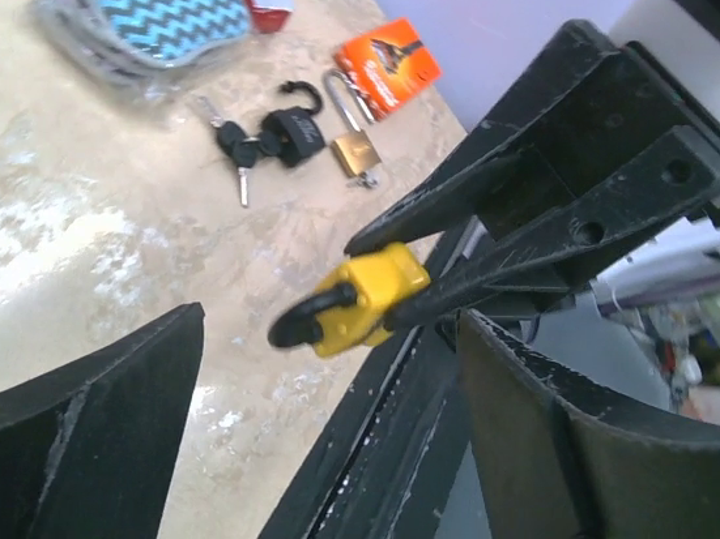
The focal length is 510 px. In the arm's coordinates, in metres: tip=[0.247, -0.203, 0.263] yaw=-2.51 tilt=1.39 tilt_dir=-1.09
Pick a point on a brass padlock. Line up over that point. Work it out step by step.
Brass padlock: at (353, 148)
Spot straight below the gripper: (88, 414)
Offset right in the picture: about 0.206 m
Offset up in the picture: about 0.300 m
Picture right, in the arm's axes = (cos(yaw), sin(yaw)) = (cos(-2.51), sin(-2.51)) = (-0.807, -0.590)
Picture up, in the arm's axes = (-sin(yaw), cos(yaw)) = (0.590, -0.807)
Move = offset right * picture right + offset up * picture up = 0.206 * (-0.807, -0.590) + 0.300 * (0.590, -0.807) = (0.011, -0.364) m
New position = tip + move = (0.247, -0.203) + (0.011, -0.364) = (0.258, -0.567) m
Length of the move = sqrt(0.011^2 + (-0.364)^2) = 0.364 m
Already lined up (within 0.02 m)? 0.364 >= 0.02, so no
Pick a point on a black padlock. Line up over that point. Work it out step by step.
Black padlock: at (292, 124)
Spot straight below the gripper: (88, 414)
Offset right in the picture: about 0.116 m
Offset up in the picture: about 0.277 m
Picture right, in the arm's axes = (cos(yaw), sin(yaw)) = (cos(-2.51), sin(-2.51)) = (-0.807, -0.590)
Picture up, in the arm's axes = (-sin(yaw), cos(yaw)) = (0.590, -0.807)
Move = offset right * picture right + offset up * picture up = 0.116 * (-0.807, -0.590) + 0.277 * (0.590, -0.807) = (0.070, -0.292) m
New position = tip + move = (0.247, -0.203) + (0.070, -0.292) = (0.317, -0.495) m
Length of the move = sqrt(0.070^2 + (-0.292)^2) = 0.300 m
Already lined up (within 0.02 m)? 0.300 >= 0.02, so no
